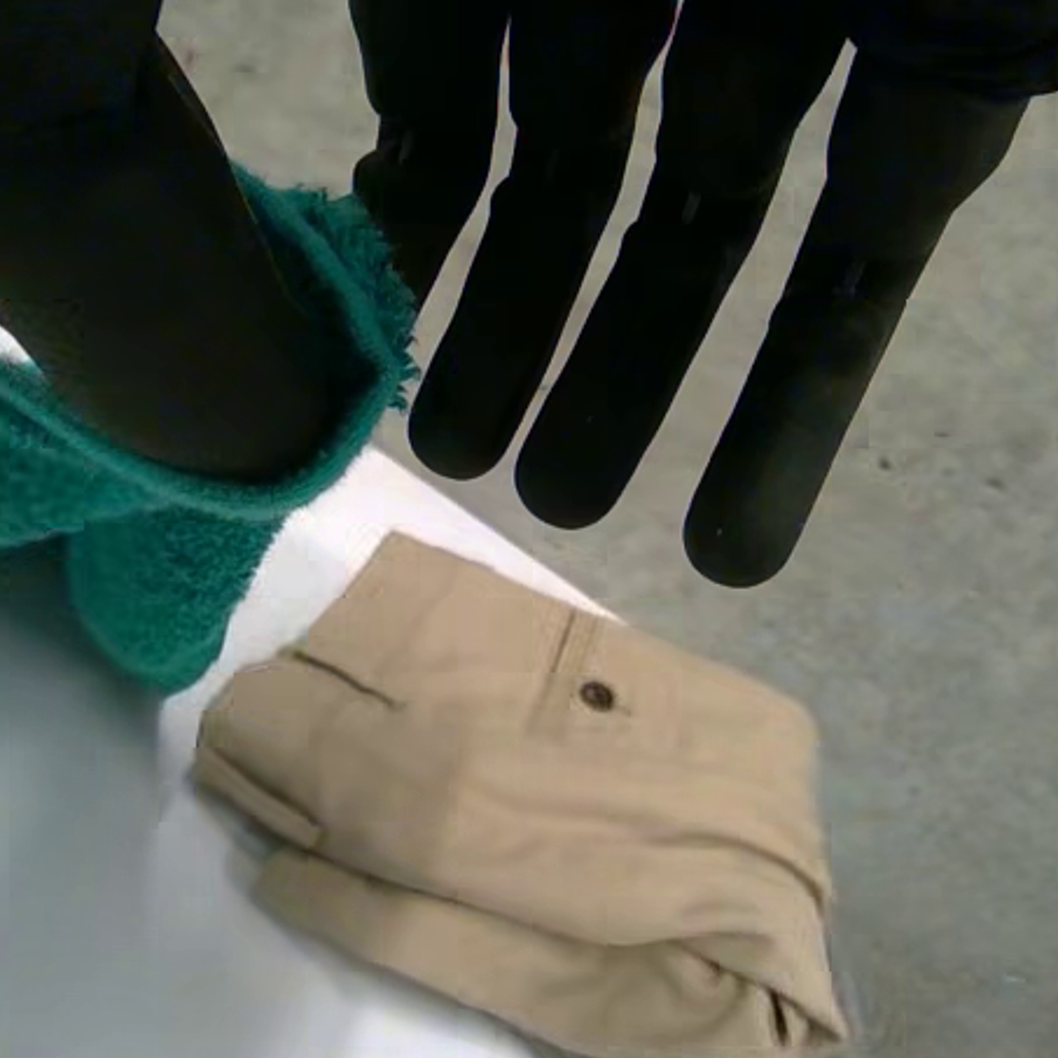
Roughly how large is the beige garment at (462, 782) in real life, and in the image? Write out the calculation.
Real size ≈ 21.7 cm
Edges: (229, 686), (822, 931)
Size in the image = √((822 − 229)² + (931 − 686)²) = 642 px
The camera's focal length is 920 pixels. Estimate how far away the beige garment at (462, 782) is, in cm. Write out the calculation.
Distance from the camera = focal length × real size / size in the image = 920 × 21.7 / 642 = 31.1 cm
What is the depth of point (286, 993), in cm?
29.7
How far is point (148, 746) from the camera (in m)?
0.337
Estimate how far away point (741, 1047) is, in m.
0.277
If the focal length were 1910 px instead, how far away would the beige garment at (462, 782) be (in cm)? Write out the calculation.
Distance from the camera = focal length × real size / size in the image = 1910 × 21.7 / 642 = 64.6 cm
